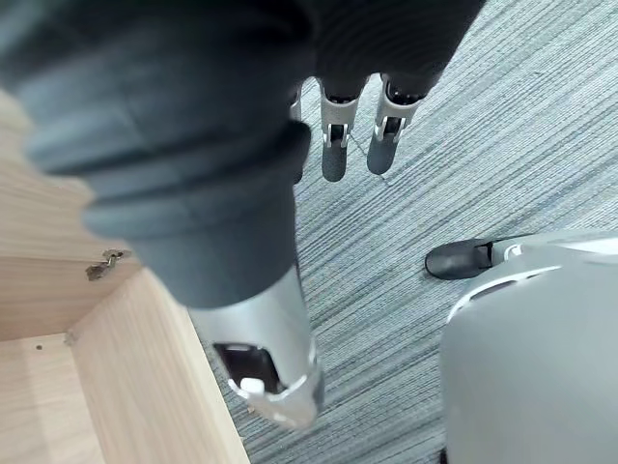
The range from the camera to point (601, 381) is 0.098 metres.
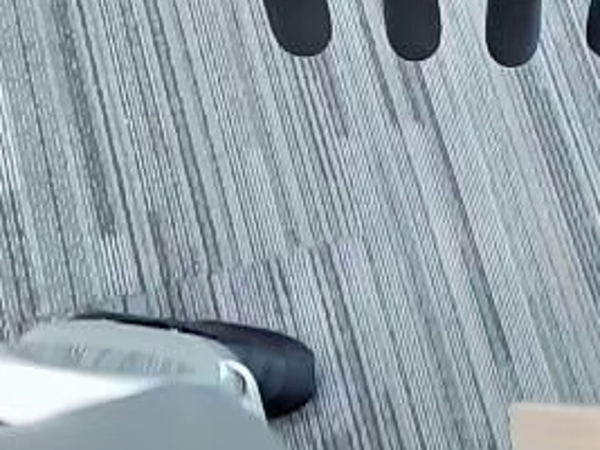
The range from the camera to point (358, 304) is 0.604 metres.
